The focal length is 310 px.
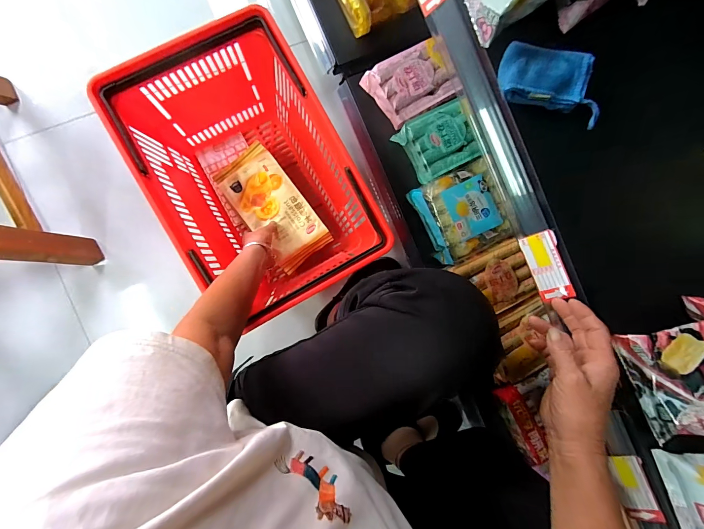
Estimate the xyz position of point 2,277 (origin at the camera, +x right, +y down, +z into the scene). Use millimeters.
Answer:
(-780, 29, 691)

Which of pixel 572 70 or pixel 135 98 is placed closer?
pixel 572 70

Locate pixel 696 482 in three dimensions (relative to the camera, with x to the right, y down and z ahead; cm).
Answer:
(41.0, 25.9, 36.8)

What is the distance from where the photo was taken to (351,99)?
0.72 m

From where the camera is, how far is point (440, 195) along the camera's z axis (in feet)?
2.17

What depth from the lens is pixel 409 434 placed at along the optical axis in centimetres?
69.5

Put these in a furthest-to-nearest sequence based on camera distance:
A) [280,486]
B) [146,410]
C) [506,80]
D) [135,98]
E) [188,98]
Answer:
1. [188,98]
2. [135,98]
3. [506,80]
4. [280,486]
5. [146,410]

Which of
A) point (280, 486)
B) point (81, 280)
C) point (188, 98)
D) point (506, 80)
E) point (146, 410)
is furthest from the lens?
point (81, 280)

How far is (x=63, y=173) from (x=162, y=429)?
81.6 centimetres

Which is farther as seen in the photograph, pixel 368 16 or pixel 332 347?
pixel 368 16

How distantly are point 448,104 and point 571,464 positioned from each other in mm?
652

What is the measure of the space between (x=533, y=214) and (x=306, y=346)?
0.34 metres

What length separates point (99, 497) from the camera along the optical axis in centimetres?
14.1

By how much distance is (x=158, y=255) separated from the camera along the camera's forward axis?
0.82m

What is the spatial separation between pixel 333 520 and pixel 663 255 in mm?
674

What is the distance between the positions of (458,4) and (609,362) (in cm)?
45.4

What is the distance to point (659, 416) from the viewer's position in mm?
384

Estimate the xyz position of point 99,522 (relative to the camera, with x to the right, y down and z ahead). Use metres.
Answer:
(-0.109, 0.111, 0.133)

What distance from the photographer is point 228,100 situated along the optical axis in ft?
2.18

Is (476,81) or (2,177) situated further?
(2,177)

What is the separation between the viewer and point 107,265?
75.0cm

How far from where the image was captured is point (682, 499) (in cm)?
38.7

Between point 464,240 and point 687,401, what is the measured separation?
404 mm
